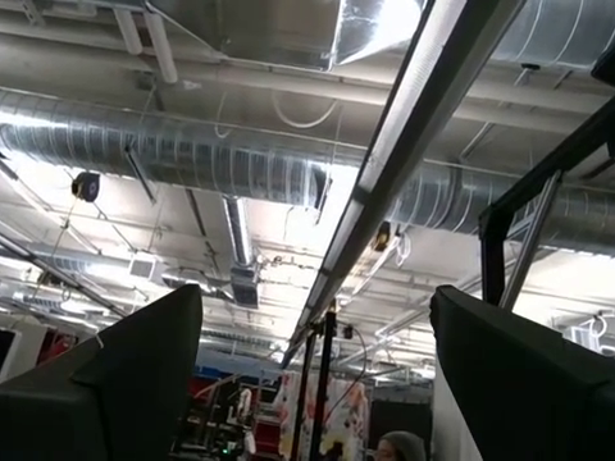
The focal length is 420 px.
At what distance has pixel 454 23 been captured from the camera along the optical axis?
0.971 metres

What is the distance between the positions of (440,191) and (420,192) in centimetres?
10.4

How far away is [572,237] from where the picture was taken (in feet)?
7.089

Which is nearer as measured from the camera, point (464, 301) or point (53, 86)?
point (464, 301)

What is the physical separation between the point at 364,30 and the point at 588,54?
0.691m

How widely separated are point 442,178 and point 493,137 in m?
0.377

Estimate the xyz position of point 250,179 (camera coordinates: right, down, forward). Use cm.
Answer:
(-33.7, -29.6, 242.2)

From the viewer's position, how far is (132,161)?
2.453 m

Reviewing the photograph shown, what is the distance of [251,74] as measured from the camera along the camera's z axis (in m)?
2.105

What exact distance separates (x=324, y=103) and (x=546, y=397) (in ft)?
7.722

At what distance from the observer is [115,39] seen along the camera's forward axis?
2.049 m

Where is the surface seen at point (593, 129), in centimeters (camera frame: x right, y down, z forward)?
(38.4, -13.5, 57.7)

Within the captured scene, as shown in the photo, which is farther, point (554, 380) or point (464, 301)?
point (464, 301)

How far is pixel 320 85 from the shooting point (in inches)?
82.27

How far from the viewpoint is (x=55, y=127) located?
238.8 centimetres

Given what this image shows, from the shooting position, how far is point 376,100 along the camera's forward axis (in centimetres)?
208.0

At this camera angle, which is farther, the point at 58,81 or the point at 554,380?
the point at 58,81

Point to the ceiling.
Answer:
(269, 297)
